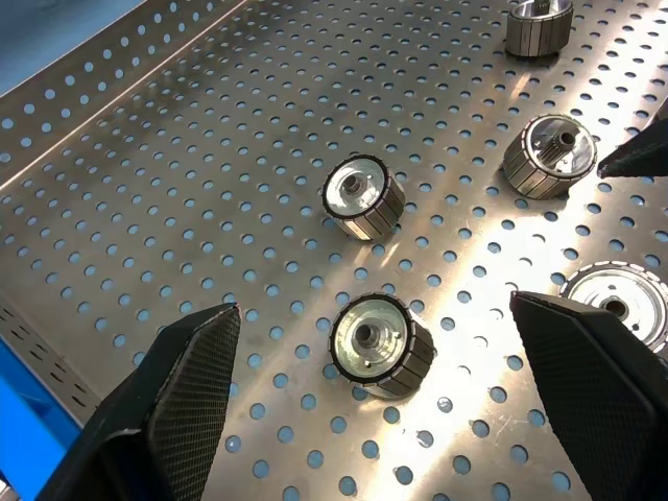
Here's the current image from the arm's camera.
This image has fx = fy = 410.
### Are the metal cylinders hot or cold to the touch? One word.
Unknown

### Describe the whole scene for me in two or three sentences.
Ridged cylindrical metal parts are spread out on a shiny perforated metal surface, some with their round end faces showing. Dark textured gripper fingers reach in from the bottom and right. Bright reflections run across the metal on the right side.

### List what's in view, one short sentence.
Several ridged metal cylinders, a perforated metal tray, black gripper fingers and a bit of blue at the left edge.

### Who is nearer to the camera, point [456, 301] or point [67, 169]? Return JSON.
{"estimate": "point [456, 301]"}

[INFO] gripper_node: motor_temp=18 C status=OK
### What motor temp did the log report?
18 C

